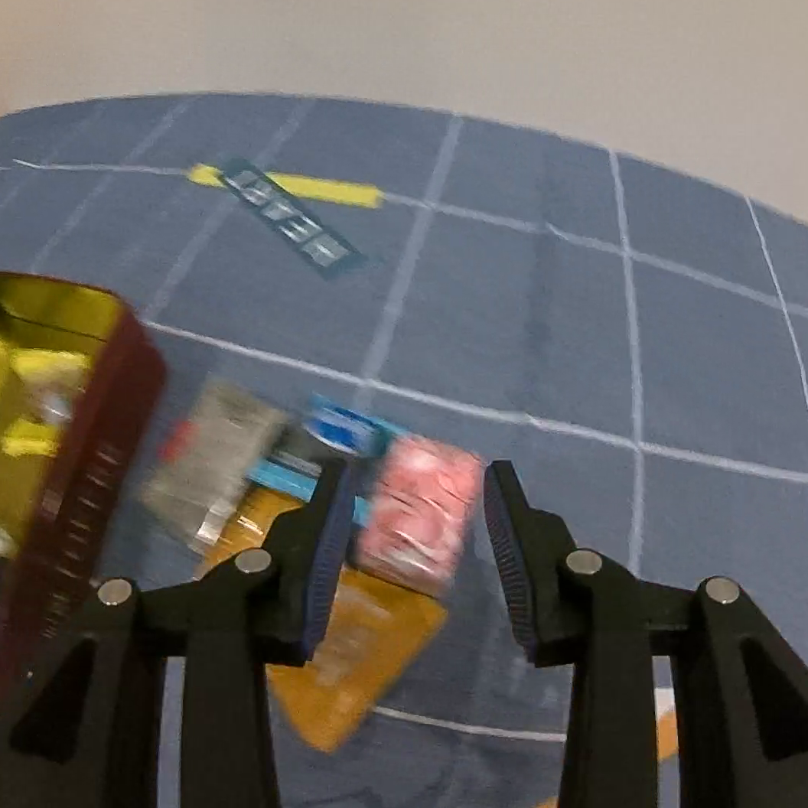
### What's the camera depth reading for the orange packet at (348,659)? Round it.
0.12 meters.

### Is the pink packet at (417,515) more than 0.07 meters in width? Return a boolean.
False

### The grey packet at (218,453) — depth? Round it.
0.15 meters.

### From the camera, how far is the pink packet at (417,515)? Round it.
0.14 meters.

### From where this photo was taken, how far away is the blue packet at (348,425)? Round it.
0.16 meters.

